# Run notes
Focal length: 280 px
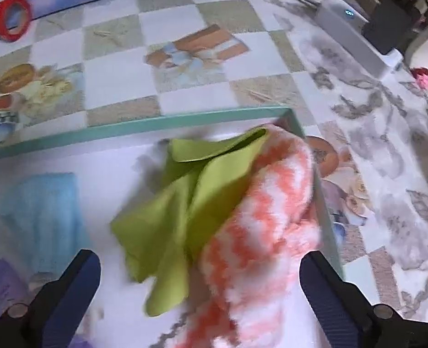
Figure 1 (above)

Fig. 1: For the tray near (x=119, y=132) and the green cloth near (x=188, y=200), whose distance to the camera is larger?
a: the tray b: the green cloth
a
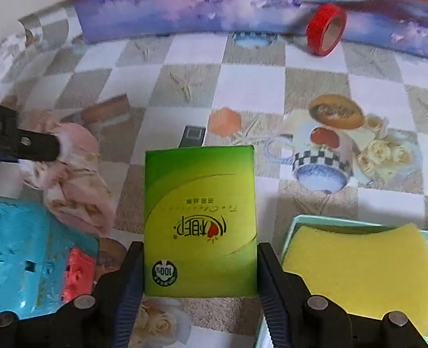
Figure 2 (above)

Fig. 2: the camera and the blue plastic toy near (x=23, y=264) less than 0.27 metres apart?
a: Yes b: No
a
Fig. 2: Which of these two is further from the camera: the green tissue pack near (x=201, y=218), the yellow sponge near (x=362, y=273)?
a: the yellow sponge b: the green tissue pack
a
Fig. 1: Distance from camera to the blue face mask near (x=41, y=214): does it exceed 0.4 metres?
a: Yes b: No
b
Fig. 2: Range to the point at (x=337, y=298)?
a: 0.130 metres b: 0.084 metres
a
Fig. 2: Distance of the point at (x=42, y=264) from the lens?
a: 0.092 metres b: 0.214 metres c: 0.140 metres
c
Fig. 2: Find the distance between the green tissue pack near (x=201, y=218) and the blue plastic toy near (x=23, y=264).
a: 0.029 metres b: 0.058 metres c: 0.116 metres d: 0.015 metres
c
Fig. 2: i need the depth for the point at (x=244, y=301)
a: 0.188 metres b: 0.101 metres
a
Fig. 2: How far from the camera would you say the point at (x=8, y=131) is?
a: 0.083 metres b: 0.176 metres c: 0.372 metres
a
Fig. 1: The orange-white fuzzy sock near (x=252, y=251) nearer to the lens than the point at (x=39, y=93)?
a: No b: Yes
b
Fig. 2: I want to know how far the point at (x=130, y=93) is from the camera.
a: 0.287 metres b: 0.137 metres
a
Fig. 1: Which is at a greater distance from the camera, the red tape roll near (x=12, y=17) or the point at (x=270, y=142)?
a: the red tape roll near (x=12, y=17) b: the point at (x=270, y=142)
a
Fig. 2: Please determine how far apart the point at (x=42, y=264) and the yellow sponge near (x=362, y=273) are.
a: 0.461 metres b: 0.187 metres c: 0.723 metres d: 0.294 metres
b
